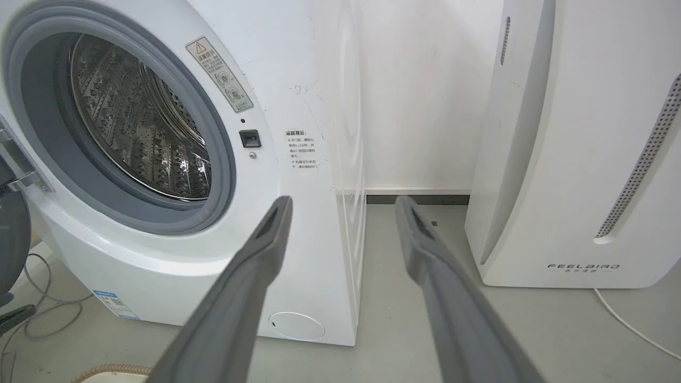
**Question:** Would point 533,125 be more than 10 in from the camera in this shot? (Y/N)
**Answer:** Y

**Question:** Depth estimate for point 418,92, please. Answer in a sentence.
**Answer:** Along the camera's viewing axis, point 418,92 is 0.722 m out.

